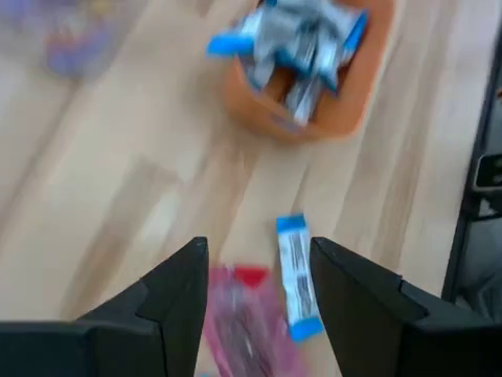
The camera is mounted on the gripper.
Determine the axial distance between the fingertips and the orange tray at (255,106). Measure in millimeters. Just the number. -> 136
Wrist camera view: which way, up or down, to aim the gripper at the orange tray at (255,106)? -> up
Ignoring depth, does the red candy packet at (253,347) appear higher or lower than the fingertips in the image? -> lower
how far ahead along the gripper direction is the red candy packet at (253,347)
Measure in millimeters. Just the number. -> 101
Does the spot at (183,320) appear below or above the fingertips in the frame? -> below
